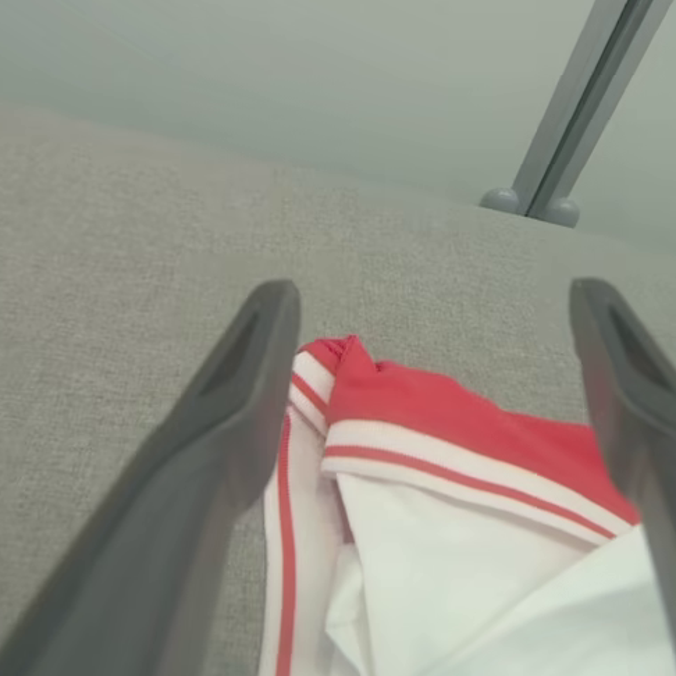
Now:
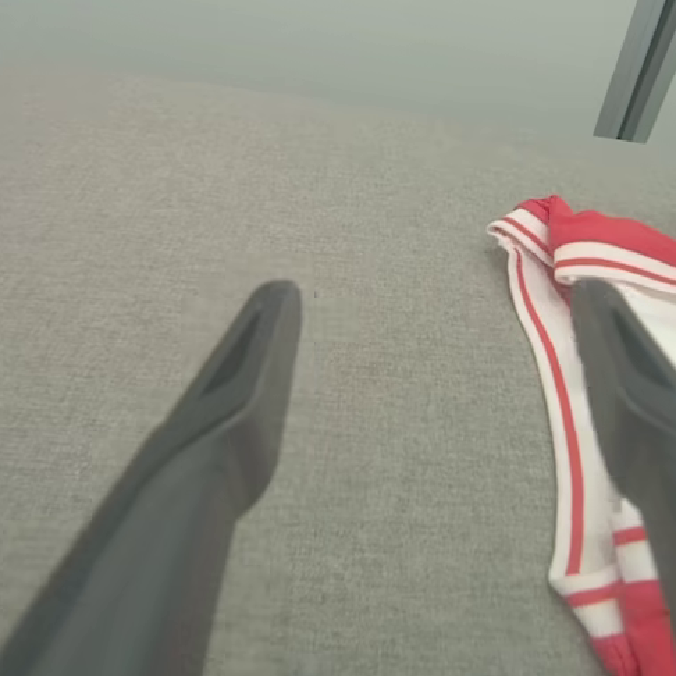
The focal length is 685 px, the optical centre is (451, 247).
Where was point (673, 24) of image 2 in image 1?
[607, 80]
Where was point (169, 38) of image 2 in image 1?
[35, 31]
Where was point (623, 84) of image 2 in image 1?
[549, 136]
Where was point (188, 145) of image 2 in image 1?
out of view
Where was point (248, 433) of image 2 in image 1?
on the gripper
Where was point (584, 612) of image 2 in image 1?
out of view
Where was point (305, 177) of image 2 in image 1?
[141, 287]
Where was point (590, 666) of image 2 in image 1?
out of view
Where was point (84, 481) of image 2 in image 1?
out of view
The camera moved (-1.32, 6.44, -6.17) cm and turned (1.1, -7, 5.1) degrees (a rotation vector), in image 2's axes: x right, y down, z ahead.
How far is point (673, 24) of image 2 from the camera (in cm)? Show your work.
Match in image 1: (607, 80)
Lens distortion: small
With the camera's turn undone = (607, 80) rotated by (-1.1, 7, -5.1) degrees = (681, 71)
Shift in y = 71 - 24 = 47 px
Pixels from centre = 71 - 247 = -176 px
Depth = (focal length * move down - pixels from centre * move ahead) / shift = (685 * 6.44 - (-176) * (-6.17)) / 47 = (4411.4 - 1085.92) / 47 = 3325.48 / 47 = 70.8 cm
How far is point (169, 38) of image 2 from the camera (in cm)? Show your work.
Match in image 1: (35, 31)
Lens distortion: too large to triangulate
Estimated depth ≈ 66.1 cm
